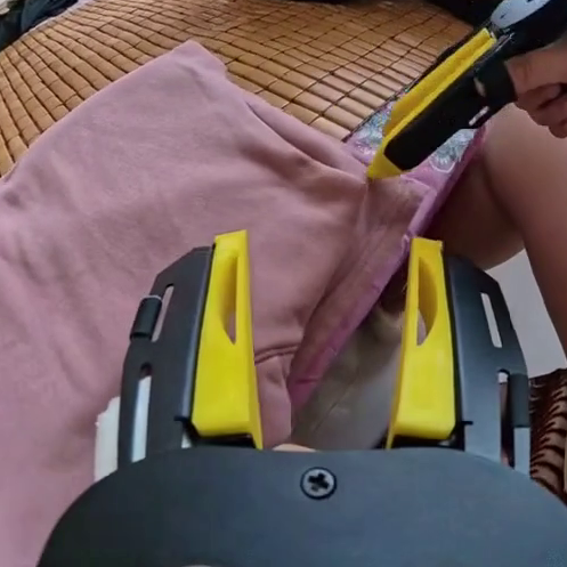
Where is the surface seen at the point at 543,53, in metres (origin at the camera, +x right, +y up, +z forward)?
(0.127, 0.111, 0.097)

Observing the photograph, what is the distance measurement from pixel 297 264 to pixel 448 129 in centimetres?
12.0

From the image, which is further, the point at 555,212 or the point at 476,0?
the point at 476,0

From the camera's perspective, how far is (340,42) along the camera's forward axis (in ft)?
1.063

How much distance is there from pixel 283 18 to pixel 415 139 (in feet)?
1.188

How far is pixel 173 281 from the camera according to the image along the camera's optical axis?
10.1cm

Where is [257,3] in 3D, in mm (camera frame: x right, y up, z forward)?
(-60, 442, 394)

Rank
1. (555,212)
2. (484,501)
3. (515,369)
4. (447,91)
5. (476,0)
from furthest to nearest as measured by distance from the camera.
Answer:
(476,0)
(555,212)
(447,91)
(515,369)
(484,501)

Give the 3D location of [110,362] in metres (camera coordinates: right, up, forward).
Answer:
(-0.100, -0.047, 0.172)

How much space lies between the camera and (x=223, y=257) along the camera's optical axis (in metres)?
0.107

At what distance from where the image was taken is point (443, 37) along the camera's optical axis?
349 millimetres

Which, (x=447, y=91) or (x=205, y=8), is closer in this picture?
(x=447, y=91)

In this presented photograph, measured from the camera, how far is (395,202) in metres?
0.224

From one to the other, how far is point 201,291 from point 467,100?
0.157 m

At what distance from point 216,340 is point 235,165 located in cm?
16.7

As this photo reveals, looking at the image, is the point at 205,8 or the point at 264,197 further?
the point at 205,8

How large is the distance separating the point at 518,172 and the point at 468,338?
0.237 m

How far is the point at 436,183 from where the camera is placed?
243 millimetres

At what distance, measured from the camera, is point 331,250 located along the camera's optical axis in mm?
206

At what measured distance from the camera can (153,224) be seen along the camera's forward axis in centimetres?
20.0

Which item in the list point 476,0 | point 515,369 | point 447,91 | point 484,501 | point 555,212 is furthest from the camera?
point 476,0

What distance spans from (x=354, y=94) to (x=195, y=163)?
0.177 m

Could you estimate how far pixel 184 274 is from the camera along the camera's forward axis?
0.102m
